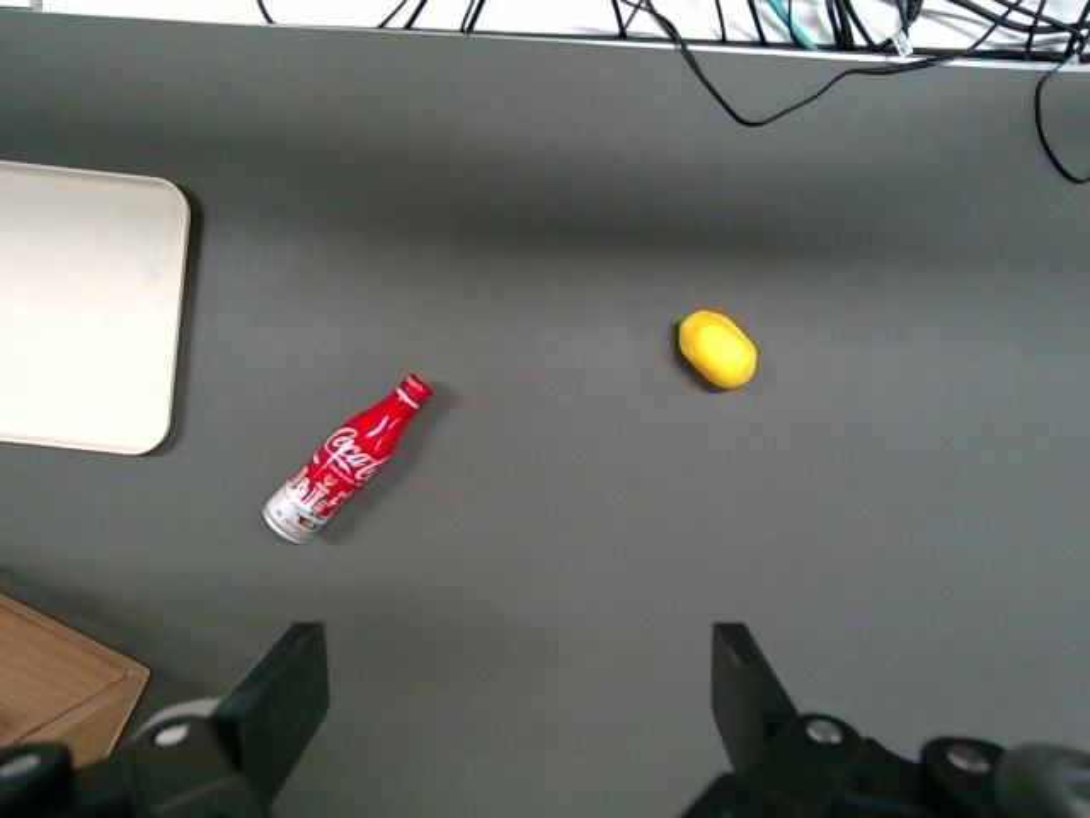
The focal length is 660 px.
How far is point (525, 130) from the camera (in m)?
0.643
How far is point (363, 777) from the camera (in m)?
0.641
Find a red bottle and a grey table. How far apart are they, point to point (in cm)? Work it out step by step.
Red bottle: pixel (346, 460), depth: about 58.5 cm
Grey table: pixel (564, 205), depth: about 64.3 cm
Offset in the image plane: about 31.4 cm
Depth offset = 64.3 - 58.5 = 5.8 cm
Straight-line distance = sqrt(offset in the image plane^2 + depth offset^2) = sqrt(31.4^2 + 5.8^2) = 31.9 cm
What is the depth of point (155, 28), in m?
0.641
